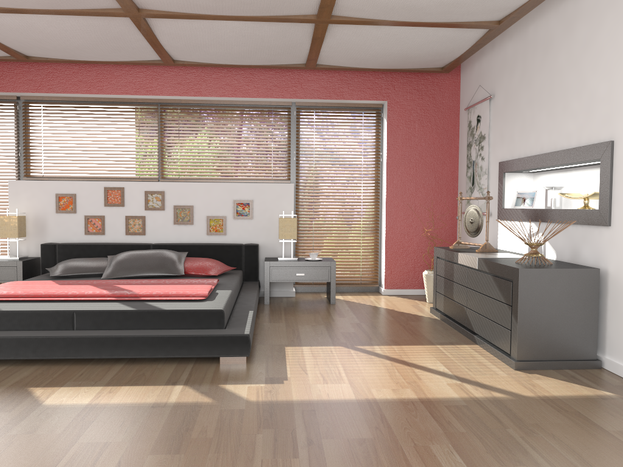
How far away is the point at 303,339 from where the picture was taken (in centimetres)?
392

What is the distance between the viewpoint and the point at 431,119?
19.2ft

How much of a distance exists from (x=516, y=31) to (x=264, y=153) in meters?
2.75

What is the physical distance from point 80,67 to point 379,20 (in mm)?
3260

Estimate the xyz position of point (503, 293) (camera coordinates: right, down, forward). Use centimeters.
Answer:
(122, 38, 342)

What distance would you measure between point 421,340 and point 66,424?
7.98 feet

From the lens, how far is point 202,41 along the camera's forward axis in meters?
4.52

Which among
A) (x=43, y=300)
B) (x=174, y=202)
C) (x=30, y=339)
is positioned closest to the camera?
(x=30, y=339)

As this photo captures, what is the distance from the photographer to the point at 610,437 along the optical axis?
228 centimetres

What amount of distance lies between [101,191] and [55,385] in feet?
9.98

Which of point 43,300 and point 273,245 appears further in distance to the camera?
point 273,245

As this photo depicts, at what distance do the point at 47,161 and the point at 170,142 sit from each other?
52.6 inches

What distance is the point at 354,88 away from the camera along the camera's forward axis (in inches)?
227

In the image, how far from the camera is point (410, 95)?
19.1ft

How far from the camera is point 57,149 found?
227 inches

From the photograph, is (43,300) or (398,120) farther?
(398,120)

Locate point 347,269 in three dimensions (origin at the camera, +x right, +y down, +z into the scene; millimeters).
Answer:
(410, 403, 6106)

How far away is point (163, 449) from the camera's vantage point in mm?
2137

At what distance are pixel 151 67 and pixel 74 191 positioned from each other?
1.50 m

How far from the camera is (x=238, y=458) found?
6.77 ft

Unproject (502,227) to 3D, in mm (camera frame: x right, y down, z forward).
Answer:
(1686, -51, 4753)

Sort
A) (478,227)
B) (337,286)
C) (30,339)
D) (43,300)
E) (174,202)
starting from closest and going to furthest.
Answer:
(30,339)
(43,300)
(478,227)
(174,202)
(337,286)

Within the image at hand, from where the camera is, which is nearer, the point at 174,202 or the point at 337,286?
the point at 174,202
